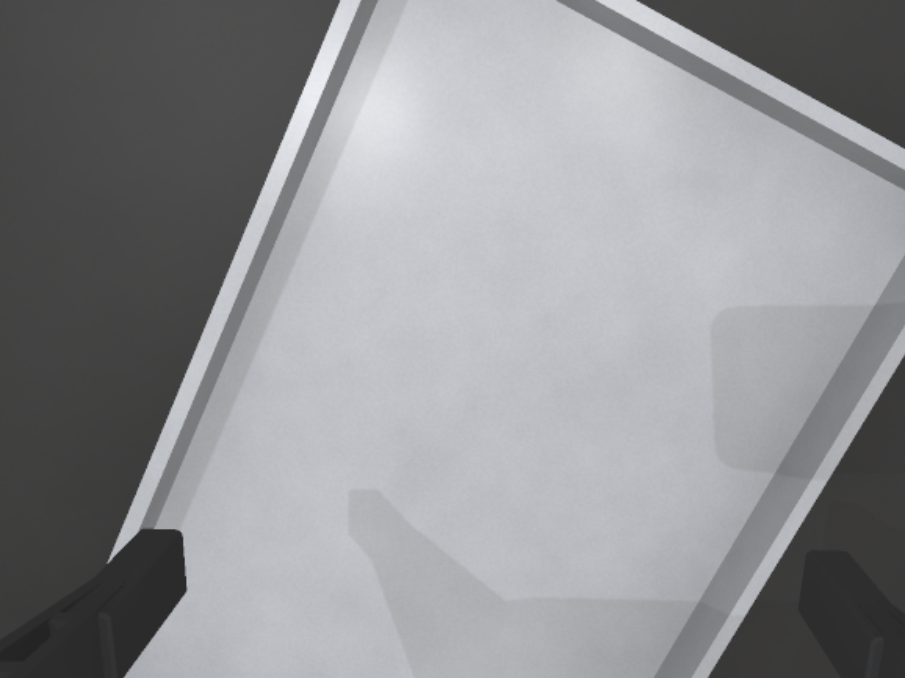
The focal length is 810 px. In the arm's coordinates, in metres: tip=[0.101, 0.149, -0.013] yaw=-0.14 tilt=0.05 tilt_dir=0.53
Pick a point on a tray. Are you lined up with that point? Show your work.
Tray: pixel (519, 384)
Spot straight below the gripper: (487, 434)
Gap right in the picture ≈ 0.008 m
Gap up in the picture ≈ 0.014 m
Picture right, in the arm's axes = (cos(yaw), sin(yaw)) = (cos(-0.14), sin(-0.14)) = (0.990, -0.140)
Picture up, in the arm's axes = (-sin(yaw), cos(yaw)) = (0.140, 0.990)
Move = gap right × picture right + gap up × picture up = 0.008 × (0.990, -0.140) + 0.014 × (0.140, 0.990) = (0.010, 0.013) m
New position = tip + move = (0.101, 0.149) + (0.010, 0.013) = (0.111, 0.162) m
Distance to move = √(0.010² + 0.013²) = 0.016 m
Lined up (within 0.02 m)? 0.016 < 0.02, so yes
